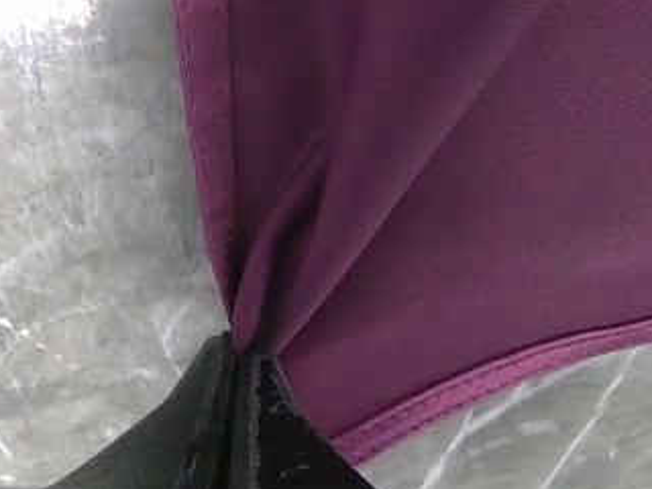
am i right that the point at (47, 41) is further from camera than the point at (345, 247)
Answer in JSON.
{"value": false}
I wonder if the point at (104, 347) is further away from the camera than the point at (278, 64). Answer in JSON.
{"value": true}
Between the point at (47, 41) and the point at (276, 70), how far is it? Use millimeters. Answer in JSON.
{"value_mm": 36}
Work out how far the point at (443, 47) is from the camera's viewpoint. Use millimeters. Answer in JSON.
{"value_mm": 129}
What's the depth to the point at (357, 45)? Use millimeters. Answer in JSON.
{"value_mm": 130}
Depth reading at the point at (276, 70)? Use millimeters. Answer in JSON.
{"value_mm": 130}
